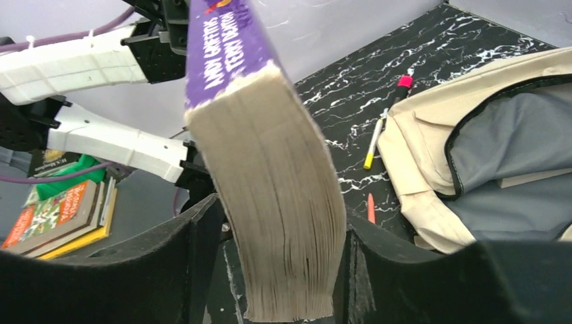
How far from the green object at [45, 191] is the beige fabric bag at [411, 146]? 89.7 centimeters
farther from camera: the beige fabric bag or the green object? The green object
